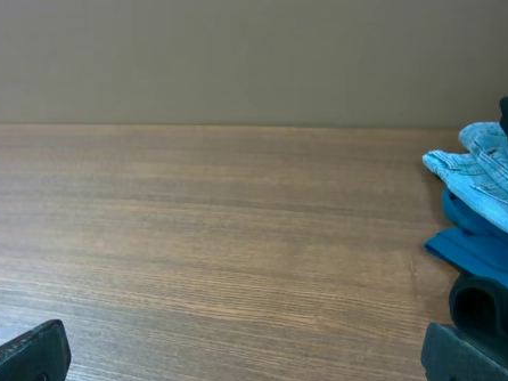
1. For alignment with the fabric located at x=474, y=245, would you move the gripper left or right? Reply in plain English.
The fabric located at x=474, y=245? right.
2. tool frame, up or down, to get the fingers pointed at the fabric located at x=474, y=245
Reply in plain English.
It's down.
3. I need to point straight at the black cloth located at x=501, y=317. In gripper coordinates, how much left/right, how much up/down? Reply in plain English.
It's 6.7 inches right and 4.1 inches down.
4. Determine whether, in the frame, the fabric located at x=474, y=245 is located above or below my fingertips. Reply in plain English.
In the frame, the fabric located at x=474, y=245 is above the fingertips.
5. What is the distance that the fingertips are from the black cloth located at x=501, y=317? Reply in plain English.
Approximately 9.3 inches.
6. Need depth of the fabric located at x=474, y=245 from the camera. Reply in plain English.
Maybe 12.4 inches.
